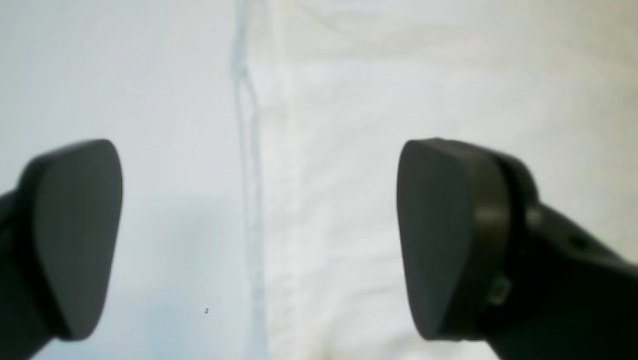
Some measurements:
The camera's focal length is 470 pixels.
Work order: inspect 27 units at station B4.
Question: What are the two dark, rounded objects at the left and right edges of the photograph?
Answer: Gripper fingers

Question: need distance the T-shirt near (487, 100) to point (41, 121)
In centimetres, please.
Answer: approx. 24.6 cm

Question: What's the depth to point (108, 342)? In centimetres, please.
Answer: approx. 25.5 cm

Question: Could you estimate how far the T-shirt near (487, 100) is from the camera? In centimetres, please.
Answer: approx. 20.3 cm

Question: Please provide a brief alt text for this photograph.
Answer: Two dark gripper fingers are positioned above a piece of white fabric on a pale surface.

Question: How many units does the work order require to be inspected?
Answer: The work order requires 27 units to be inspected.

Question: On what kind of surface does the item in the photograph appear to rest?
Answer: A plain, pale surface

